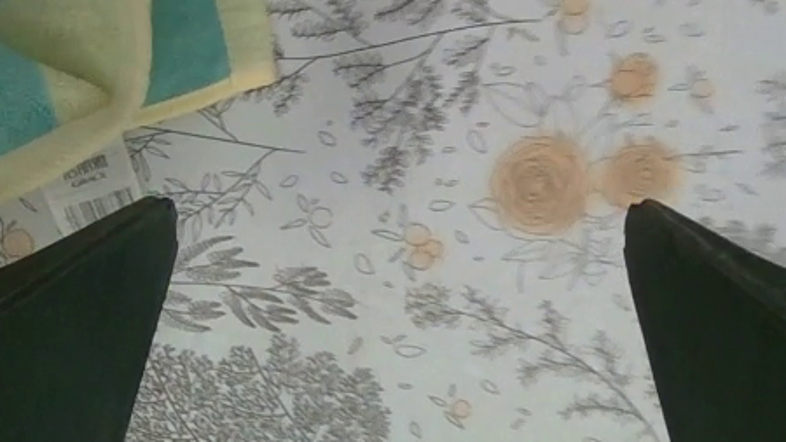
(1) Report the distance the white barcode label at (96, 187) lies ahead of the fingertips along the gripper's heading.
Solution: 0.069 m
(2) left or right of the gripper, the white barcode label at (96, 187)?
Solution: left
